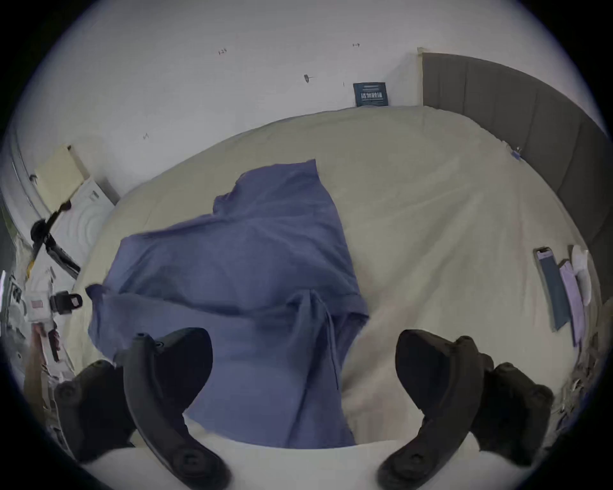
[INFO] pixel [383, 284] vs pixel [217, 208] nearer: Pixel [383, 284]
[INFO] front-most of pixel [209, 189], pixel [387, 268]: Pixel [387, 268]
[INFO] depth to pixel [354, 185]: 28.6 centimeters
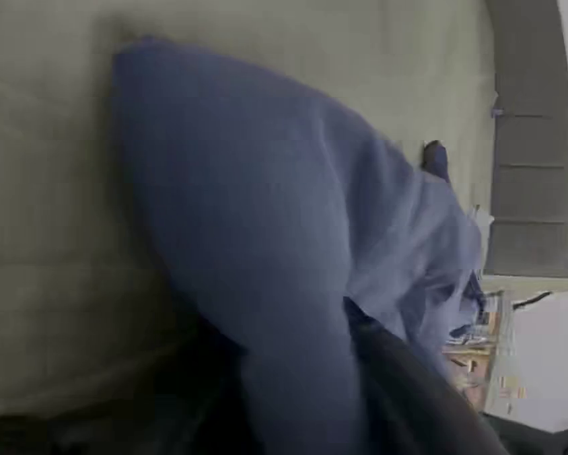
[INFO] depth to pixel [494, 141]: 101.3 centimeters
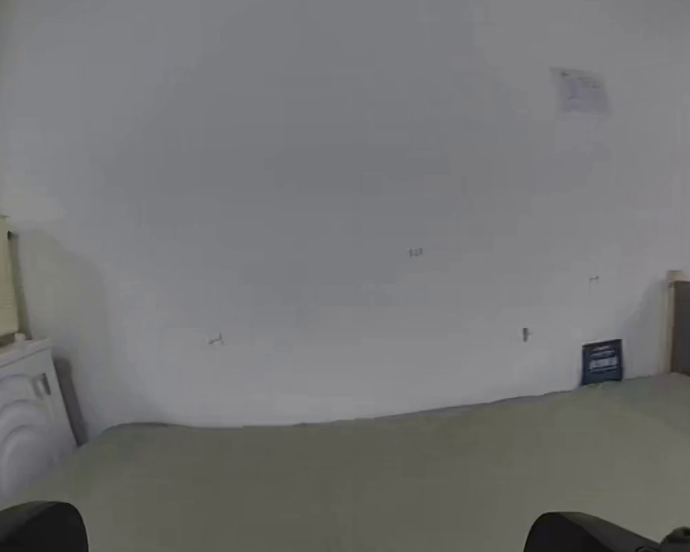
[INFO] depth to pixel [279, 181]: 113.6 centimeters
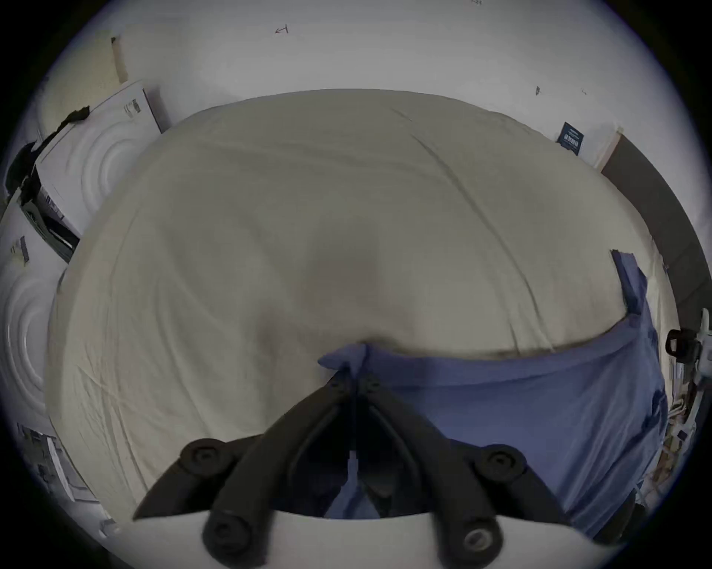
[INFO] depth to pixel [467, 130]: 29.5 centimeters
